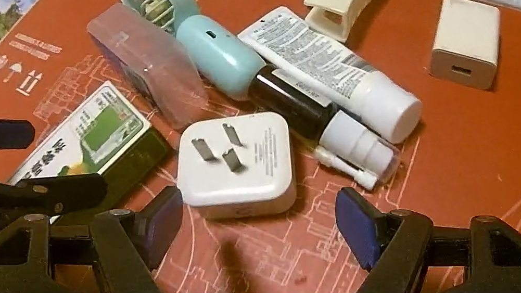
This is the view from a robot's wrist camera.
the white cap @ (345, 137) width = 0.019 m
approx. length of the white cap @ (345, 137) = 0.042 m
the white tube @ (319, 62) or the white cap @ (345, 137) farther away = The white tube
